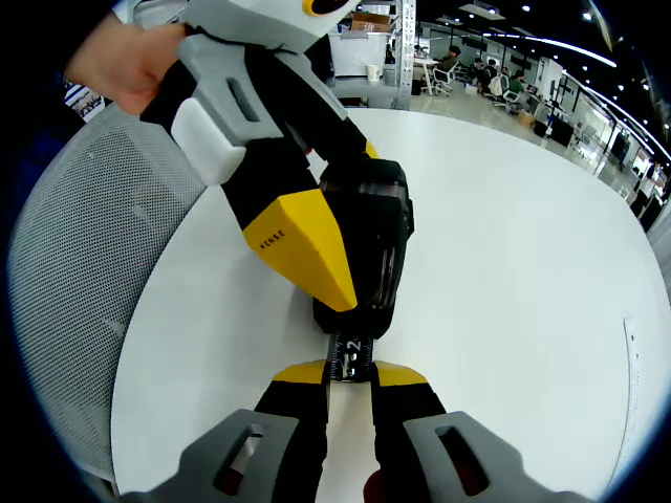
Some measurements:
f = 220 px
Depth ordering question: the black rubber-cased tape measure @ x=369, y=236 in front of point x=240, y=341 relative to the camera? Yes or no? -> yes
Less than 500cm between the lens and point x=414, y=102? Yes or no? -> yes
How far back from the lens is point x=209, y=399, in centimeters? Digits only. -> 10.8
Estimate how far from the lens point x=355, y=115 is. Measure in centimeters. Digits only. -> 35.8
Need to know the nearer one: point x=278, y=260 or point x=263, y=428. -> point x=263, y=428
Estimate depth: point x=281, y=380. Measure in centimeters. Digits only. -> 8.1
